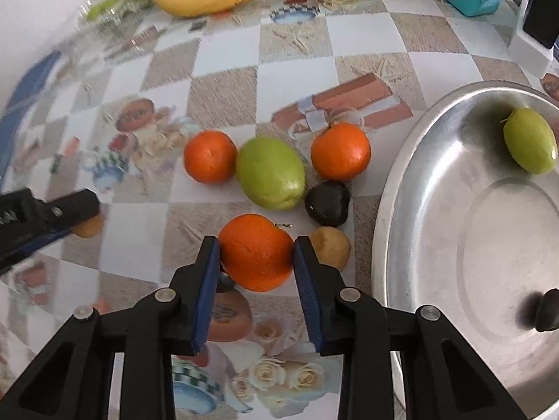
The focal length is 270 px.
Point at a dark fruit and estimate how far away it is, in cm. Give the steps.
Pixel: (327, 200)
Endpoints: (323, 225), (329, 180)
Size in pixels = sqrt((329 - 323)**2 + (225 - 180)**2) = 45 px
Actual size ~ 2.6 cm
Depth = focal length * actual size / size in pixels = 270 * 2.6 / 45 = 15.6 cm
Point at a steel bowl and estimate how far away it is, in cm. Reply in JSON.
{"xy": [473, 236], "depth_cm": 12.6}
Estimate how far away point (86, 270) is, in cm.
19.9
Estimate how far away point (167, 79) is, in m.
0.258
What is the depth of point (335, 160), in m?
0.145
